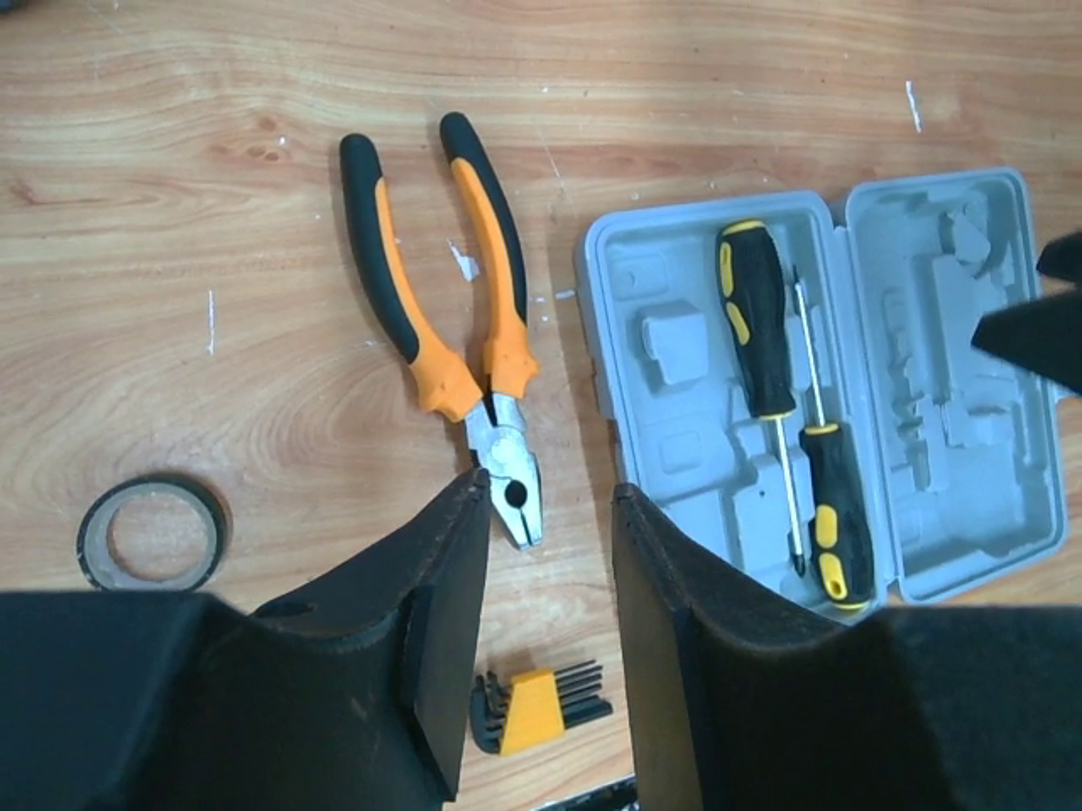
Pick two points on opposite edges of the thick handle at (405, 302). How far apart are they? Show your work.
True size ~ 10.4 cm
Edges: (339, 150), (457, 421)
Apparent size = sqrt((457 - 339)**2 + (421 - 150)**2) = 296 px
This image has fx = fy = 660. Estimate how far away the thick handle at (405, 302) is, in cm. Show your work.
Depth = focal length * true size / apparent size = 660 * 10.4 / 296 = 23.2 cm
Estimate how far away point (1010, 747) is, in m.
0.030
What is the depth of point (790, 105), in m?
0.308
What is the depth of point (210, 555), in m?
0.217
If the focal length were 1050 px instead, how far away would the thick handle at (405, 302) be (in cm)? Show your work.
Depth = focal length * true size / apparent size = 1050 * 10.4 / 296 = 36.9 cm
